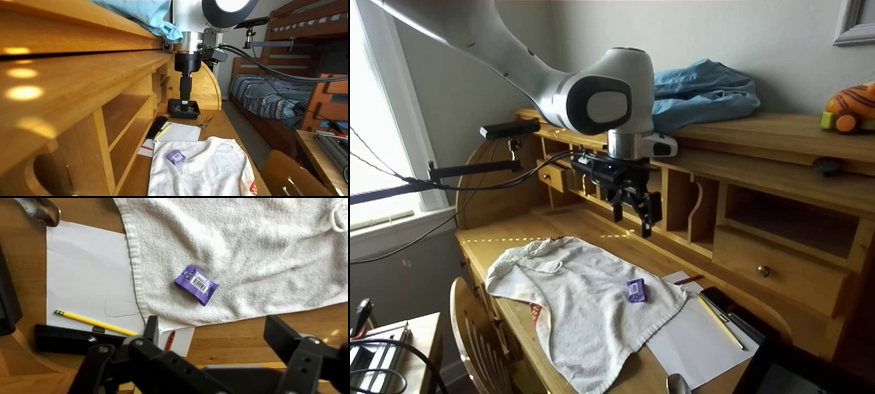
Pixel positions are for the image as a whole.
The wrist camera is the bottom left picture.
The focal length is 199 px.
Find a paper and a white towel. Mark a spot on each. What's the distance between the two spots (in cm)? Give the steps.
Paper: pixel (86, 265), depth ≈ 34.5 cm
White towel: pixel (258, 252), depth ≈ 35.0 cm
Gap across the image ≈ 30.0 cm
Depth gap = 35.0 - 34.5 = 0.5 cm
Distance = √(gap across the image² + depth gap²) = √(30.0² + 0.5²) = 30.0 cm
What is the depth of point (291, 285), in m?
0.38
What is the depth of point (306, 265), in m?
0.36
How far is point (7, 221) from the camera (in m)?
0.32
